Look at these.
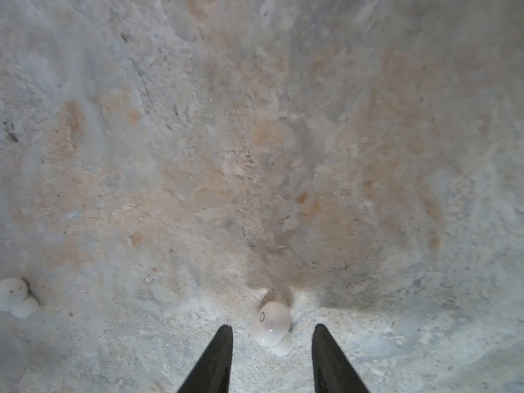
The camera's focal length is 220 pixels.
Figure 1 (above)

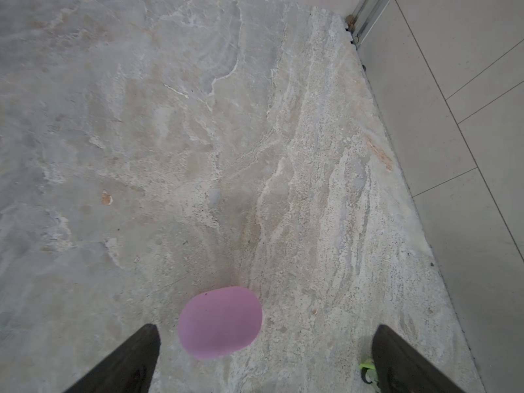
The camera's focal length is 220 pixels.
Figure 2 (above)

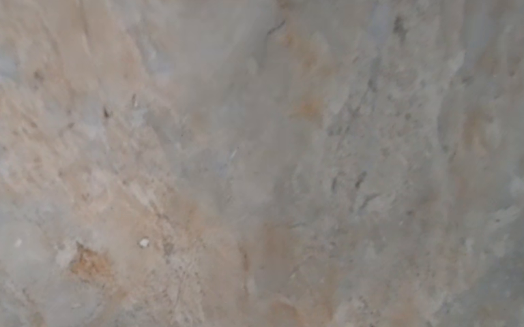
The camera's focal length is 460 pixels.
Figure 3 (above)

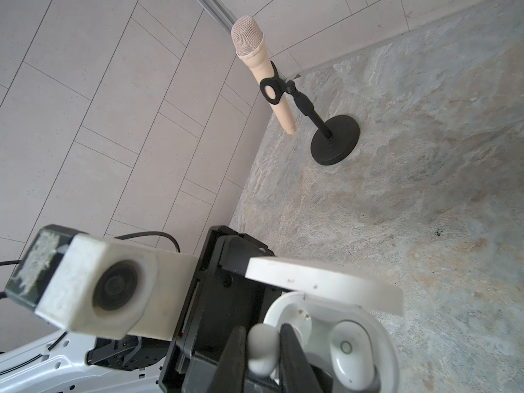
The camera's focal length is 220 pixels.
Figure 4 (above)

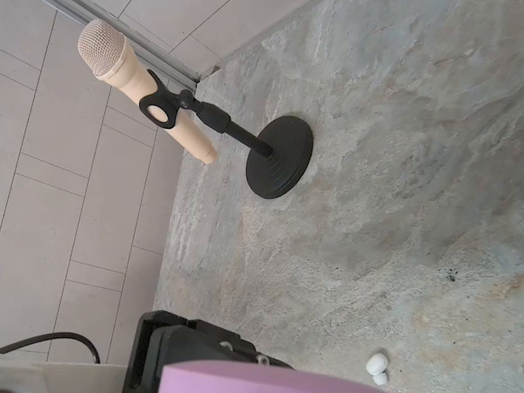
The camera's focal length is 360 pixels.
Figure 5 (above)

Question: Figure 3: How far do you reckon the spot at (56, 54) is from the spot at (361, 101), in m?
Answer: around 0.071 meters

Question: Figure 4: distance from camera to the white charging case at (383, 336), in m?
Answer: around 0.084 meters

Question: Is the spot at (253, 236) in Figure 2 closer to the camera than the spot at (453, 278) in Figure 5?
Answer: yes

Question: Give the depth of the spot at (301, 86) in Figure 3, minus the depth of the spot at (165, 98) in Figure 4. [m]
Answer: -0.518 meters

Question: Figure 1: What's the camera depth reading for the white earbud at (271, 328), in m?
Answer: around 0.106 meters

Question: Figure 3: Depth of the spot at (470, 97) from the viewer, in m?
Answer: around 0.141 meters

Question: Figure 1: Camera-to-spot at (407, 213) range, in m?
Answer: around 0.086 meters

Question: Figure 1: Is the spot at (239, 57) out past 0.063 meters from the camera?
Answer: yes

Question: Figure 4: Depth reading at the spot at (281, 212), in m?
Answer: around 0.569 meters

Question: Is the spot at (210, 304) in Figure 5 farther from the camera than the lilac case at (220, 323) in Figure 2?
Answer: yes

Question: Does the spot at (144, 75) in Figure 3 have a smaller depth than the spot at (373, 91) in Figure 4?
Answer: yes

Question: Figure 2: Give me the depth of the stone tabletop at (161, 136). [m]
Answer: around 0.218 meters

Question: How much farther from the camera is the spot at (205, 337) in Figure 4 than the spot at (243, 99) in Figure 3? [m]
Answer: 0.025 meters

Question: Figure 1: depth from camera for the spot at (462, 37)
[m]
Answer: around 0.070 meters

